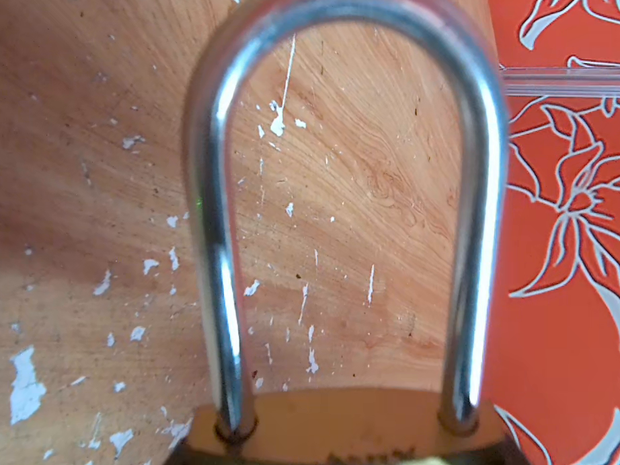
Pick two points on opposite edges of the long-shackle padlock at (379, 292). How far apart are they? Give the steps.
True size: about 4.7 cm
Edge pixels: (200, 292), (491, 292)
Apparent size = 491 - 200 = 291 px
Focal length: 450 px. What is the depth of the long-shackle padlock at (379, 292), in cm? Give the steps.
Distance = focal length * true size / apparent size = 450 * 4.7 / 291 = 7.3 cm
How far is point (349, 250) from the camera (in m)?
0.317
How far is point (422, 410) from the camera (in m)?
0.084
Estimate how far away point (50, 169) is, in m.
0.130
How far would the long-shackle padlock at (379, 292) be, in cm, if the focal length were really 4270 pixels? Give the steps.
Distance = focal length * true size / apparent size = 4270 * 4.7 / 291 = 69.0 cm
